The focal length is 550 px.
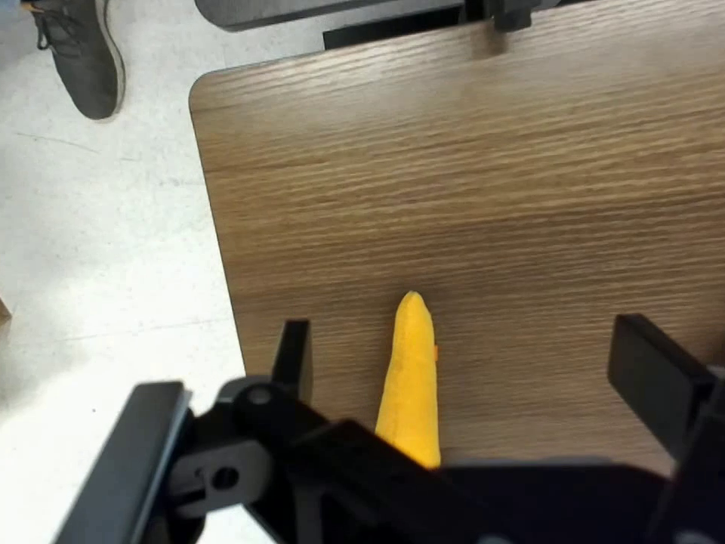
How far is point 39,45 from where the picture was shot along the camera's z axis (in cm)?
98.3

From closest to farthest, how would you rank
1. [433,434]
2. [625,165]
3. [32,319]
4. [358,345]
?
[433,434]
[625,165]
[358,345]
[32,319]

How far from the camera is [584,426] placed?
0.333 meters

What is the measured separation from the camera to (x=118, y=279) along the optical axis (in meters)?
1.090

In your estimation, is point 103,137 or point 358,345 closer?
point 358,345

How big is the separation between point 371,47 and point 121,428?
247 millimetres

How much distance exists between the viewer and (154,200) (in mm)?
1044

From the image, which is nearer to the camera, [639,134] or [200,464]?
[200,464]

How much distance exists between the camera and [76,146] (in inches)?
40.90

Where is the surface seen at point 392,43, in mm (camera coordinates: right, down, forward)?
(16, -121, 294)

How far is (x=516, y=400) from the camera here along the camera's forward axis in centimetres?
33.4

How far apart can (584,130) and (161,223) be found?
2.977 ft

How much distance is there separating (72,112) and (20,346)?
49.5cm

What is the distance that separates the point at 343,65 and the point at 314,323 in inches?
5.80

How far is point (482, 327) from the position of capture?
12.78 inches

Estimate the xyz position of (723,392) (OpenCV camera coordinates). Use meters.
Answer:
(0.076, 0.025, 0.116)

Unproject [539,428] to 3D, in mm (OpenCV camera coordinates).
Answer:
(108, 95, 336)

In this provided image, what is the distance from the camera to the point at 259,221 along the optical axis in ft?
1.058

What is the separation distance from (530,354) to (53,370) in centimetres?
112.0

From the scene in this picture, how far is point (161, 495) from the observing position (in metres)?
0.088

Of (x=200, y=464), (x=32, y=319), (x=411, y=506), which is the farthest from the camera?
(x=32, y=319)

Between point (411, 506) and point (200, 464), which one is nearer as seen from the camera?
point (411, 506)

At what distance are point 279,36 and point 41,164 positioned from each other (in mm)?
515
